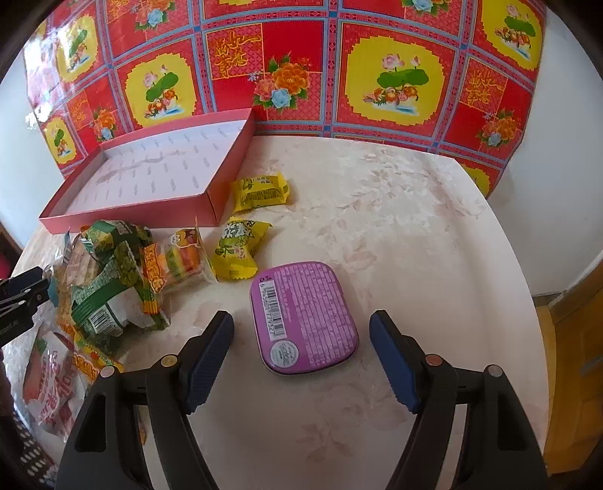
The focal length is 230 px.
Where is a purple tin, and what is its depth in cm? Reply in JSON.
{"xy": [306, 330], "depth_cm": 10.2}
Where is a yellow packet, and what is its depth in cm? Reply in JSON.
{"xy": [233, 261], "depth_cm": 13.2}
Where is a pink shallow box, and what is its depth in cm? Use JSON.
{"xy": [168, 174], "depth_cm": 21.0}
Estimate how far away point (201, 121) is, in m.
0.245
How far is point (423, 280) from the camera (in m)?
0.131
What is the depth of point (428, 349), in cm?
10.6
